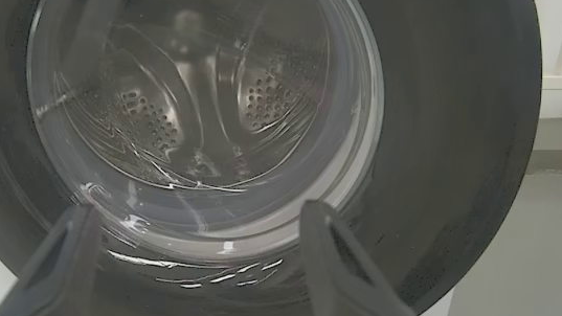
Q1. What distance separates the point at column 266, row 75 from the camera (millimeters)? Leave out the unit.
A1. 478

Q2. Which one is less deep in the scene, the point at column 130, row 163 or the point at column 9, row 152?
A2. point at column 9, row 152

Q3. Which of the two, the point at column 134, row 201 or the point at column 39, row 65, is further from the camera?
A3. point at column 134, row 201

